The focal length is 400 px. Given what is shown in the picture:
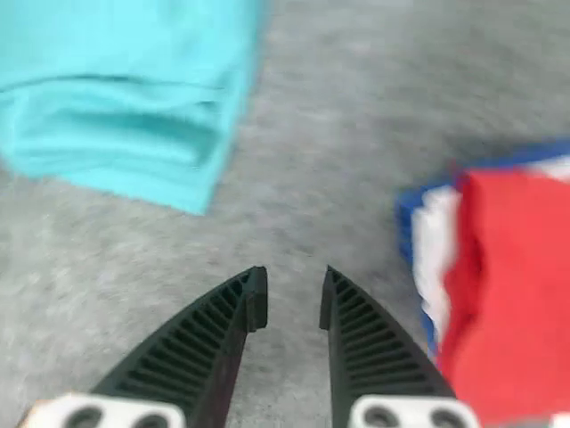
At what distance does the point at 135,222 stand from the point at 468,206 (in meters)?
0.19

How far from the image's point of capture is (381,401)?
7.5 centimetres

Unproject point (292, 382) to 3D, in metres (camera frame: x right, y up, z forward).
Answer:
(-0.001, -0.116, 0.279)

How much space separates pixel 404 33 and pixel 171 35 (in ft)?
0.42

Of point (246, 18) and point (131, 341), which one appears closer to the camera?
point (246, 18)

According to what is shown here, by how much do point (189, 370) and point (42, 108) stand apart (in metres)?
0.19

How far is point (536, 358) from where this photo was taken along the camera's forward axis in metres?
0.22

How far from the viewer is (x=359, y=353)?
3.68 inches

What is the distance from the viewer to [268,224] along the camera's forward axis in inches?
9.87

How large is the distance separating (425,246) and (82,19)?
22.4 centimetres

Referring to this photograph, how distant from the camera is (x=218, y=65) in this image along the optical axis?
0.731 ft

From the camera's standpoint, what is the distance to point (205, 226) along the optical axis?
0.815ft

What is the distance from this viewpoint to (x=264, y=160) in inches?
9.46

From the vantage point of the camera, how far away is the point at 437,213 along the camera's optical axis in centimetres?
21.9

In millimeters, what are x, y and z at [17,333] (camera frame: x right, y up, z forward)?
(-177, -77, 257)

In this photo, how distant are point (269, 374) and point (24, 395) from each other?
16.4 cm

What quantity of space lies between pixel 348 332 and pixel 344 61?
6.73 inches

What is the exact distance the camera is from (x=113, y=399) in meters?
0.07

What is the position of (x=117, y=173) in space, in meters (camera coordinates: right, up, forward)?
(-0.104, 0.024, 0.237)
